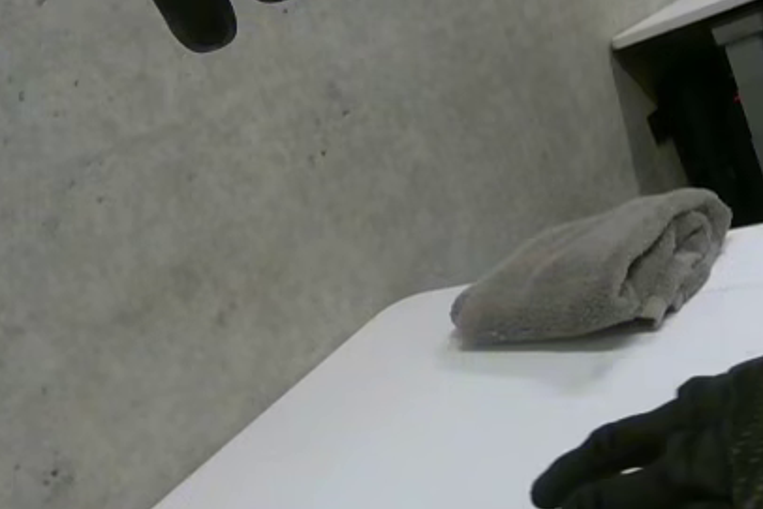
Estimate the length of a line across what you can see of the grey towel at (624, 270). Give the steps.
True span ≈ 25.6 cm
Edges: (457, 329), (726, 234)
Span in the image = √((726 − 457)² + (329 − 234)²) = 285 px
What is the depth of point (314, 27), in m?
0.940
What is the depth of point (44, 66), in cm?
65.1
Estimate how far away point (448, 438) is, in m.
0.545
